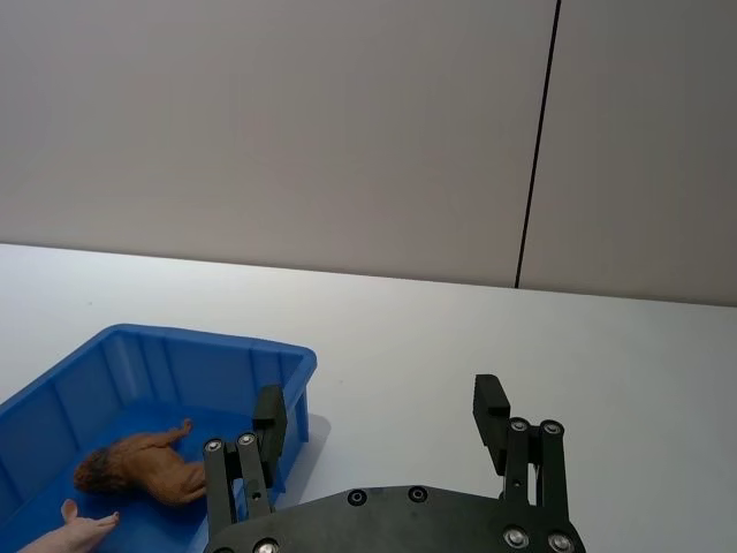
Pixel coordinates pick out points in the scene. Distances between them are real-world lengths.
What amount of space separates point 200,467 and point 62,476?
107mm

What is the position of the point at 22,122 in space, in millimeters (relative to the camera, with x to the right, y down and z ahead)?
(-475, -213, 621)

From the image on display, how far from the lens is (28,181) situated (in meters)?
0.66

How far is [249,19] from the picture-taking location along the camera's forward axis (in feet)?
1.66

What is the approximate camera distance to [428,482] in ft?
1.05

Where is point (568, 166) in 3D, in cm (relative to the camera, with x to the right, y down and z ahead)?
(22.6, -12.4, 50.5)

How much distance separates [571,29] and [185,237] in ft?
1.78

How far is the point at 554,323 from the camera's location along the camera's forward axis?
0.50 meters

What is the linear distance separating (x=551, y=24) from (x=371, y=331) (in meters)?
0.36

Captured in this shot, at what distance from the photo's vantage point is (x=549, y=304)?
53.7 centimetres

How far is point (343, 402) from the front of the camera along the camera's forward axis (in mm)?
391

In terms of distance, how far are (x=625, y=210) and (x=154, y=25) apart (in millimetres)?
586

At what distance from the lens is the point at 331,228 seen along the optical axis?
1.971 ft

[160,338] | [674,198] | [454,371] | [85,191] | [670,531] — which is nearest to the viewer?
[670,531]

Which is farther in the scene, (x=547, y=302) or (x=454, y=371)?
(x=547, y=302)

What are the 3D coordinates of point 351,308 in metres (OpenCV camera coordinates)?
(-0.017, 0.036, 0.532)

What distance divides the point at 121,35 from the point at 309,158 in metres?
0.27

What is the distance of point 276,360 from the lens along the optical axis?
339 mm

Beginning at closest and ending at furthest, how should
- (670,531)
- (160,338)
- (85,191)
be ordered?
(670,531)
(160,338)
(85,191)

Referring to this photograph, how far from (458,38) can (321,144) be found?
0.19 m

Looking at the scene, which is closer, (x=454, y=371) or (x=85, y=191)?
(x=454, y=371)

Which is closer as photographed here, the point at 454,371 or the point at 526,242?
the point at 454,371

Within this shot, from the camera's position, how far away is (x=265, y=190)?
595 millimetres
